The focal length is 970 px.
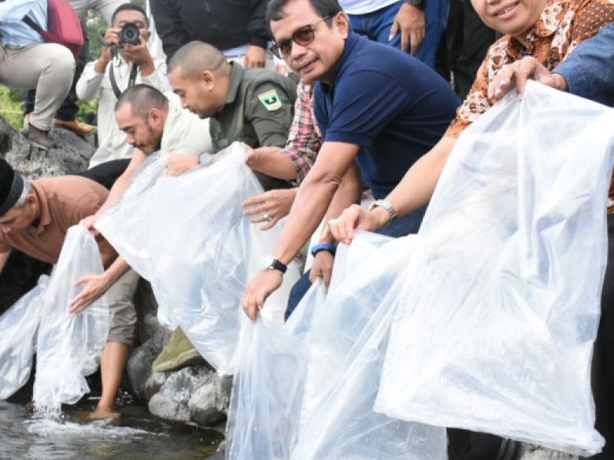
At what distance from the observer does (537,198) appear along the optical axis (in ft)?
7.57

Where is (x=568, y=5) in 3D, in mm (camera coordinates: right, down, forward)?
(733, -632, 2774)

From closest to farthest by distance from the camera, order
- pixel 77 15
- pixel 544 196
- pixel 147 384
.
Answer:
pixel 544 196 → pixel 147 384 → pixel 77 15

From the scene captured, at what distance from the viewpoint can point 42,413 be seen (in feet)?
16.6

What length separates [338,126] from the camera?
10.6 ft

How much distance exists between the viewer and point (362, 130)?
3.22m

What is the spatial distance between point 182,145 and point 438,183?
2617mm

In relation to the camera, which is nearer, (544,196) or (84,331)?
(544,196)

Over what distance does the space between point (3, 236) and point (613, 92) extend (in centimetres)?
387

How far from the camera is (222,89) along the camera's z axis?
4.38 m

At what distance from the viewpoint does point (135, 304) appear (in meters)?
5.92

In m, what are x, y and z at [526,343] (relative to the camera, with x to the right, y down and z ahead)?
(0.48, 0.25, 2.17)

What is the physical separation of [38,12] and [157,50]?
0.85m

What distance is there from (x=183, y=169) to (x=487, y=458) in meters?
1.88

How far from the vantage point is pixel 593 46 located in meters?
2.56

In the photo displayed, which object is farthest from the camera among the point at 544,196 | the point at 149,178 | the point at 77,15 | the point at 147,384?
the point at 77,15

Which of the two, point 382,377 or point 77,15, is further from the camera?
point 77,15

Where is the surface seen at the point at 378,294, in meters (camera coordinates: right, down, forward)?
(0.19, 0.17, 2.56)

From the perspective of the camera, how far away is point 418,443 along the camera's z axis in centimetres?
267

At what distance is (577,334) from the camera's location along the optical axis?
2.15 meters

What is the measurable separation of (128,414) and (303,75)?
2.62 m

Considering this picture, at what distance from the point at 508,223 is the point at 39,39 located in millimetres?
5126

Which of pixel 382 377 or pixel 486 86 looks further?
pixel 486 86
